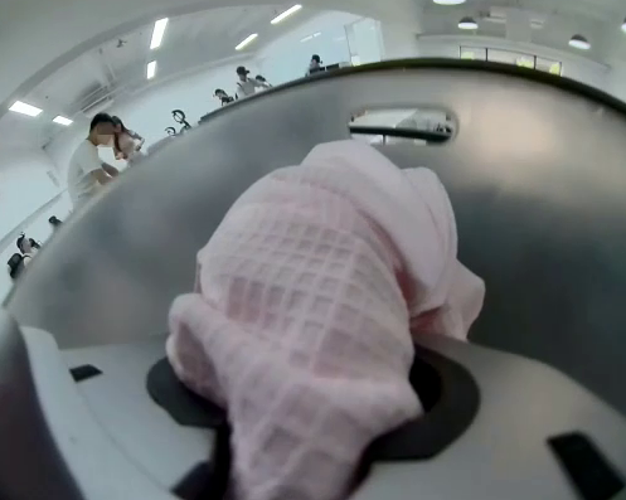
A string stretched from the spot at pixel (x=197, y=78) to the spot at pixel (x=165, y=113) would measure 1.48 meters.
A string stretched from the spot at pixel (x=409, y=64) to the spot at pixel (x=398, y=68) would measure 0.04 meters.
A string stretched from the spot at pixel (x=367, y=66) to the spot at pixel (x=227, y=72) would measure 6.94 meters.
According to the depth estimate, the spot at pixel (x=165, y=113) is 3.76 meters from the camera.
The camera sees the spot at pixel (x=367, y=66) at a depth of 0.42 meters.
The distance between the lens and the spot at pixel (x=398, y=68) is 0.37 meters.
